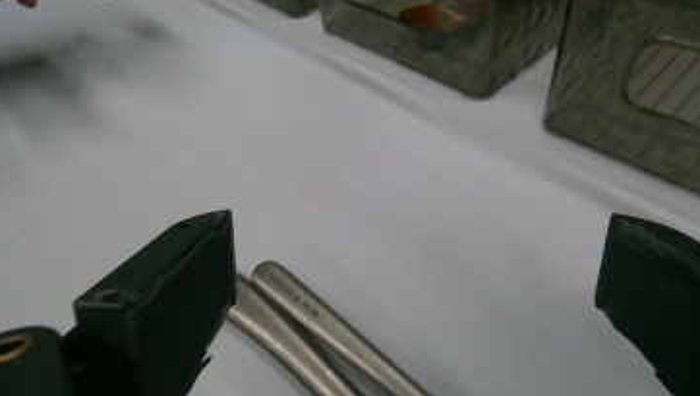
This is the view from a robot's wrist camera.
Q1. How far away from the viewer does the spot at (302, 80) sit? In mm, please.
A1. 274 millimeters

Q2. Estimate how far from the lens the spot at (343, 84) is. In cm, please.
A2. 26.4 centimeters

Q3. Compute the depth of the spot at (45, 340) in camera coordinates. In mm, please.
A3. 58 millimeters

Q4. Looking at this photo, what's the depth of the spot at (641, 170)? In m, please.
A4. 0.184 meters

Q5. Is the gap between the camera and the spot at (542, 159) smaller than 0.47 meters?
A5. yes

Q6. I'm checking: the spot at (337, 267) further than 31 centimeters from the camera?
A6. no

